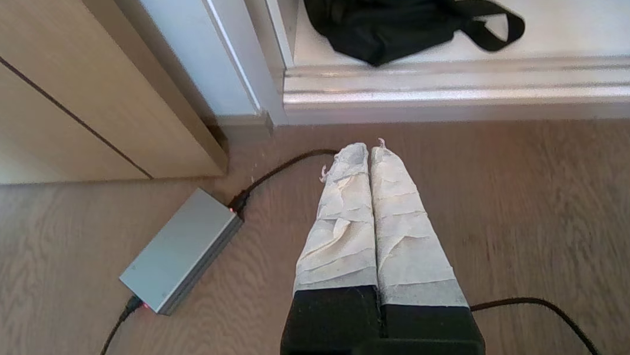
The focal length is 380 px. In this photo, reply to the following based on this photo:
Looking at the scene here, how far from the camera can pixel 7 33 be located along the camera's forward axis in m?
0.428

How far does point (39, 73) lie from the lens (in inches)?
19.38

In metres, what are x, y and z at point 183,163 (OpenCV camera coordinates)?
(-0.247, -0.026, 0.728)

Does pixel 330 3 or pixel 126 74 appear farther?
pixel 330 3

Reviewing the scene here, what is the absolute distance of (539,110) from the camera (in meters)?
0.743

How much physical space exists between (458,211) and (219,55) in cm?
50.7

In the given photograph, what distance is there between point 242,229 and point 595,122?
739 mm

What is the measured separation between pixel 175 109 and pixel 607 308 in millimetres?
768

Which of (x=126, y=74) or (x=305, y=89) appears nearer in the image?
(x=126, y=74)

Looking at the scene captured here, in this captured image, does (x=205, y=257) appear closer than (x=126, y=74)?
No

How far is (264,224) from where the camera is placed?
0.751m

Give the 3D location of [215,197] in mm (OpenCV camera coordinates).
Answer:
(-202, 41, 786)

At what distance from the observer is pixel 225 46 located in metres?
0.600

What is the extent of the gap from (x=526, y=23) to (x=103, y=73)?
2.560 ft

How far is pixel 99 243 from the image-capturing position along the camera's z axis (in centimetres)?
79.3

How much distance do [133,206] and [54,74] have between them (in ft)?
1.239

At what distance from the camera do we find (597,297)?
24.73 inches

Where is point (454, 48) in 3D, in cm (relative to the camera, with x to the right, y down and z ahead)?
(28.6, -26.5, 77.1)

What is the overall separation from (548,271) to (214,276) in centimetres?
60.2

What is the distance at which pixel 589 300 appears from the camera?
2.061 ft

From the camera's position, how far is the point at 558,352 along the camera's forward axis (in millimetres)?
605
